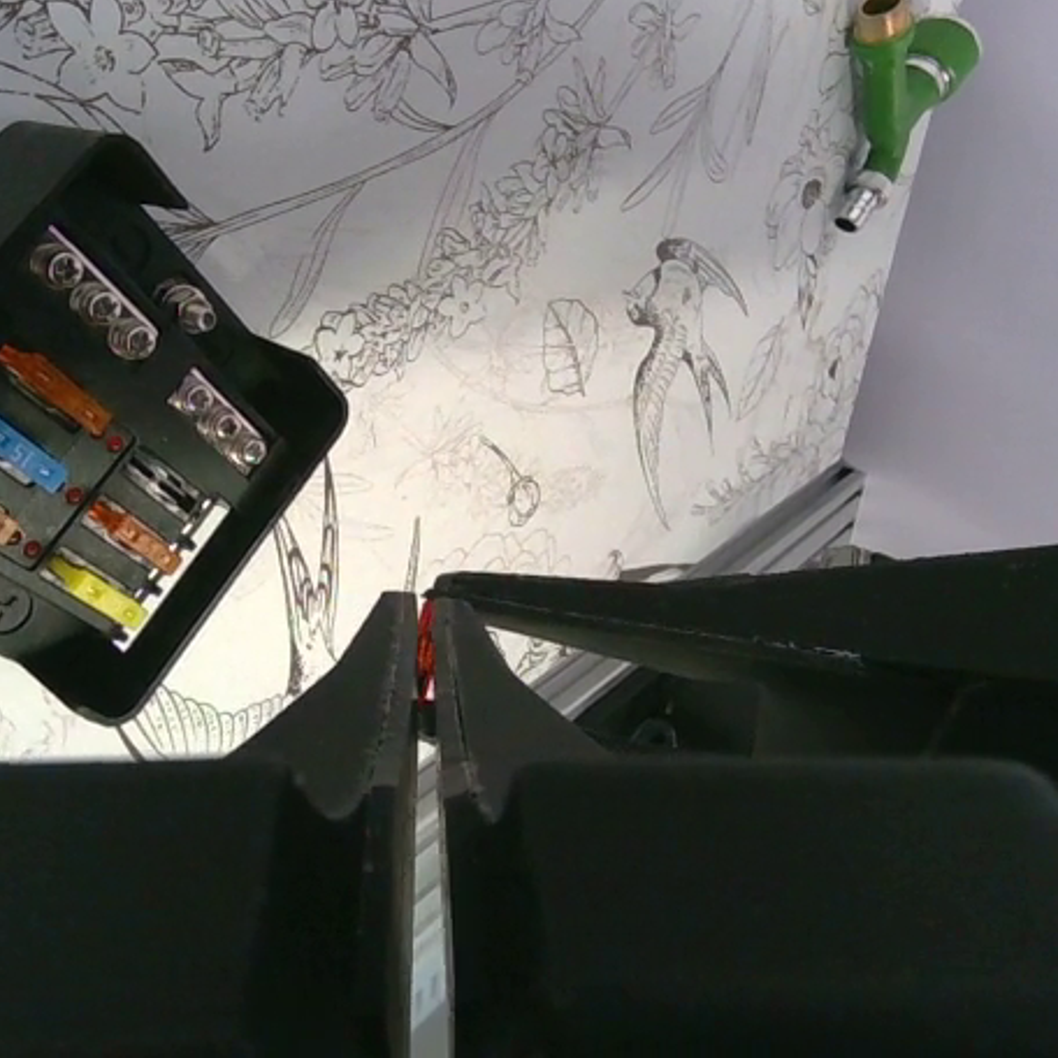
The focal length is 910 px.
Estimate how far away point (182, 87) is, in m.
0.189
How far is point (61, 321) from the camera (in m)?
0.161
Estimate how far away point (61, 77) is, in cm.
17.0
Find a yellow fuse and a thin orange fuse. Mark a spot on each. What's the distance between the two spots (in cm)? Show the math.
Yellow fuse: at (77, 581), depth: about 17.3 cm
Thin orange fuse: at (26, 367), depth: about 15.4 cm
Gap across the image: about 3.8 cm
Depth gap = 17.3 - 15.4 = 1.9 cm
Total distance = sqrt(gap across the image^2 + depth gap^2) = sqrt(3.8^2 + 1.9^2) = 4.2 cm
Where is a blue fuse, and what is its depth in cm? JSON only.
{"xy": [1, 441], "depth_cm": 15.1}
